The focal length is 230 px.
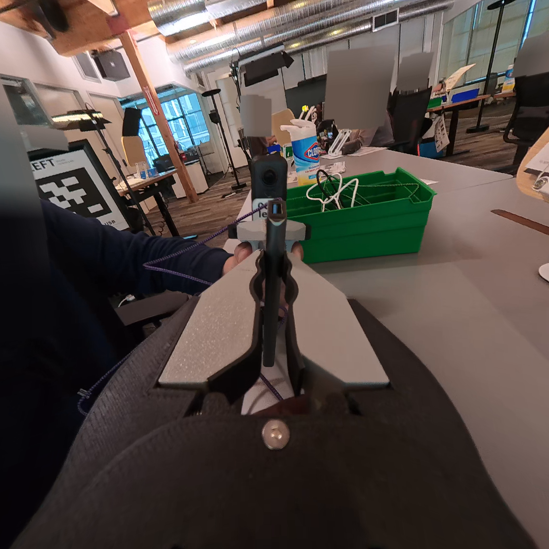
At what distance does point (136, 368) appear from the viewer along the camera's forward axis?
67 mm

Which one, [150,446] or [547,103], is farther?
[547,103]

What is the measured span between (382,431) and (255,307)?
0.178ft

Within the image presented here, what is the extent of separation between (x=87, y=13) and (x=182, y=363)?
635.3 centimetres

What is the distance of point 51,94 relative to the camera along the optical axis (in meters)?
3.807

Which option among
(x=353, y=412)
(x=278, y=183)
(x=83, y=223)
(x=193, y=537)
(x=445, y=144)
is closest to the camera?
(x=193, y=537)

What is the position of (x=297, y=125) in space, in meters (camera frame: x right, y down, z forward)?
(0.071, -0.474, 0.733)

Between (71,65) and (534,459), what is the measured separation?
684.3cm

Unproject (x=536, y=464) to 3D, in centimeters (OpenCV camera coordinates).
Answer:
(18.0, 13.0, 15.9)

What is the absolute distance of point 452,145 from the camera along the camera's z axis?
3639mm

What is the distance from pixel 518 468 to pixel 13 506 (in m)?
0.440

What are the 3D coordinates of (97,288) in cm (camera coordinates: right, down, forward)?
(-30.8, 2.3, 40.3)

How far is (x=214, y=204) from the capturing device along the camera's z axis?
4.699m

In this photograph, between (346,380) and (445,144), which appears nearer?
(346,380)

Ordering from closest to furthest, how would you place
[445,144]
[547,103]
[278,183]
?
1. [278,183]
2. [547,103]
3. [445,144]

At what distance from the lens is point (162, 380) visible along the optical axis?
6.4cm

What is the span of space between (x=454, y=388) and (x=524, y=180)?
0.268 meters

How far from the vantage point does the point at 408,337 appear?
0.869 feet

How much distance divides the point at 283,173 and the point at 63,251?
353mm

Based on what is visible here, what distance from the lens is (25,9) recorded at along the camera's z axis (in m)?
3.462

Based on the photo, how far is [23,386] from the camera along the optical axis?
0.267 metres

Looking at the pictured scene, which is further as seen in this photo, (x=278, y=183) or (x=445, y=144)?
(x=445, y=144)

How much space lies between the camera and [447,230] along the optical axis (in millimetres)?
438
